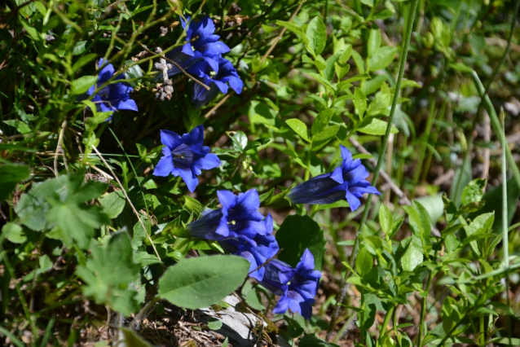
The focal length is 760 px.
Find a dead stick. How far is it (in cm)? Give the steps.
Location: (130, 203)
Opposite edges: (94, 146), (163, 265)
Span in the image = √((163 - 94)² + (265 - 146)²) = 138 px
Physical span ≈ 8.1 cm
Depth = focal length × physical span / span in the image = 760 × 8.1 / 138 = 44.6 cm
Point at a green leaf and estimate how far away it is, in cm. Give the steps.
Location: (202, 280)
Opposite edges: (159, 292), (248, 267)
Span in the image = √((248 - 159)² + (292 - 267)²) = 92 px
Physical span ≈ 5.1 cm
Depth = focal length × physical span / span in the image = 760 × 5.1 / 92 = 42.1 cm
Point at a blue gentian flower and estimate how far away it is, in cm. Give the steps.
Location: (336, 185)
Opposite edges: (287, 198), (367, 175)
Span in the image = √((367 - 287)² + (198 - 175)²) = 83 px
Physical span ≈ 5.4 cm
Depth = focal length × physical span / span in the image = 760 × 5.4 / 83 = 49.4 cm
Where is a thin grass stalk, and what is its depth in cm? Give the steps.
Location: (505, 224)
Opposite edges: (502, 108), (510, 344)
Span in the image = √((510 - 502)² + (344 - 108)²) = 236 px
Physical span ≈ 14.7 cm
Depth = focal length × physical span / span in the image = 760 × 14.7 / 236 = 47.3 cm
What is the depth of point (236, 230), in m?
0.45
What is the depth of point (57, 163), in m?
0.46
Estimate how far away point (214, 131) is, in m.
0.57
